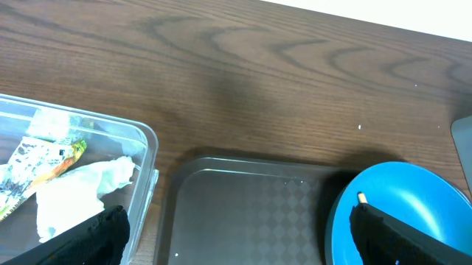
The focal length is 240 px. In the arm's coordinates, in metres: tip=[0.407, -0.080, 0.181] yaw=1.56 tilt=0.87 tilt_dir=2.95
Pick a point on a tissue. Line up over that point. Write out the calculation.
Tissue: at (74, 195)
Where the gripper would land: (200, 226)
Gap right in the picture ≈ -0.124 m
Gap up in the picture ≈ 0.025 m
Picture right, in the arm's axes = (cos(yaw), sin(yaw)) = (cos(1.56), sin(1.56)) = (0.011, 1.000)
Picture up, in the arm's axes = (-sin(yaw), cos(yaw)) = (-1.000, 0.011)
Move = gap right * picture right + gap up * picture up = -0.124 * (0.011, 1.000) + 0.025 * (-1.000, 0.011) = (-0.026, -0.124) m
New position = tip + move = (0.407, -0.080) + (-0.026, -0.124) = (0.381, -0.204) m
Distance to move = sqrt((-0.026)^2 + (-0.124)^2) = 0.127 m
Already lined up (within 0.02 m)? 0.127 >= 0.02, so no
